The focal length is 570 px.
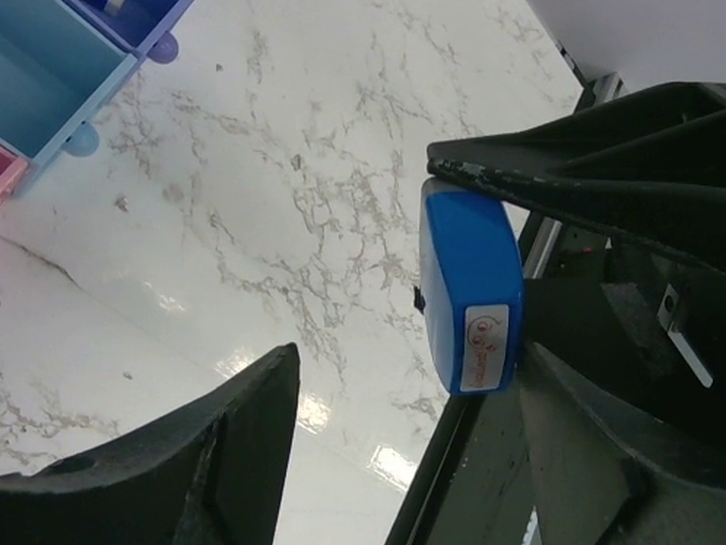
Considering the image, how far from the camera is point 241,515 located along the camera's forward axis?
0.332 ft

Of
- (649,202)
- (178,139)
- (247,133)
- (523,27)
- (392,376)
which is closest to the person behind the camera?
(649,202)

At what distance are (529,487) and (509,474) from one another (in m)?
0.032

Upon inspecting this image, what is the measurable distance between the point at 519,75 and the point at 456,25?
9.6cm

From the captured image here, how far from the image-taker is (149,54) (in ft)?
1.115

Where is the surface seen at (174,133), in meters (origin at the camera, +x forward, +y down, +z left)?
(0.382, -0.089, 0.121)

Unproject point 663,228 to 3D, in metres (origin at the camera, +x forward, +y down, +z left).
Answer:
(0.123, -0.010, -0.068)

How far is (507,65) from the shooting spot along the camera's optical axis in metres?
0.593

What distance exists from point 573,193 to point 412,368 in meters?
0.356

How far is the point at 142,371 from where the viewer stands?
1.166 ft

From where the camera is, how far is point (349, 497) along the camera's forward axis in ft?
1.411

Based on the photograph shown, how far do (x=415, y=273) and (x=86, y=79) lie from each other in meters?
0.276

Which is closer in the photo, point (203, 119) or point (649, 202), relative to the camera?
point (649, 202)

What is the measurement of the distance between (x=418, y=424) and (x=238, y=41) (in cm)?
32.6

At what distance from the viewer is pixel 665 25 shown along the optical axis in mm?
641

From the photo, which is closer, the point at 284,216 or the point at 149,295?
the point at 149,295

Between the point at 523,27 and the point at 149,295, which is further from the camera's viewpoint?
the point at 523,27

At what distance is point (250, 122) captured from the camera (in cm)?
41.3

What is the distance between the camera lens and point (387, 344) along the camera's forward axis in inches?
18.33

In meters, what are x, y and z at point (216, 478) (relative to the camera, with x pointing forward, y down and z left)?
(0.090, 0.032, 0.022)

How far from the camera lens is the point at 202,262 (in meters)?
0.383

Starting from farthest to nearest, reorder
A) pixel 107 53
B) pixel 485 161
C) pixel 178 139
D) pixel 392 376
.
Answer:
pixel 392 376
pixel 178 139
pixel 107 53
pixel 485 161

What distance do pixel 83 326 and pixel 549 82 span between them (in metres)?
0.534
